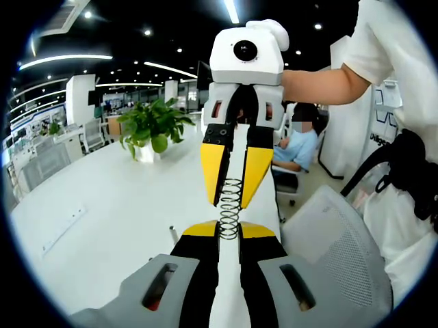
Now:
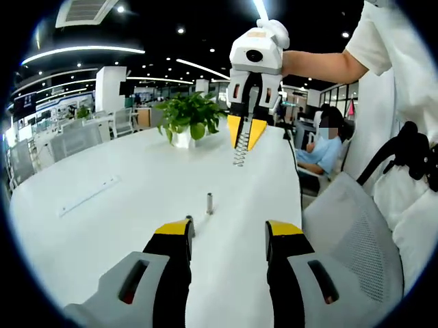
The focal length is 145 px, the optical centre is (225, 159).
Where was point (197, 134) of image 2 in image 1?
[159, 147]
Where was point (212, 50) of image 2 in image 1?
[179, 50]
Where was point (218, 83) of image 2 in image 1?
[187, 83]
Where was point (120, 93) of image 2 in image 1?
[89, 104]
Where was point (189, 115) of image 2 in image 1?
[149, 127]
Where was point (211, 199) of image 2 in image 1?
[174, 232]
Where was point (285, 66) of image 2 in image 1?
moved
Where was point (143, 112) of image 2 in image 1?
[113, 120]
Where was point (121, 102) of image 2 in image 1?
[91, 113]
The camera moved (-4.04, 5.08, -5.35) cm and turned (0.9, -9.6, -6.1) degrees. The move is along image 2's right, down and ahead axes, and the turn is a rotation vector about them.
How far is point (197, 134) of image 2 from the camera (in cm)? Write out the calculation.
Match in image 1: (159, 147)
Lens distortion: too large to triangulate
Estimated depth ≈ 67.0 cm
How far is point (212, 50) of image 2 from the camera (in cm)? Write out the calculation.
Match in image 1: (179, 50)
Lens distortion: too large to triangulate
Estimated depth ≈ 378.7 cm
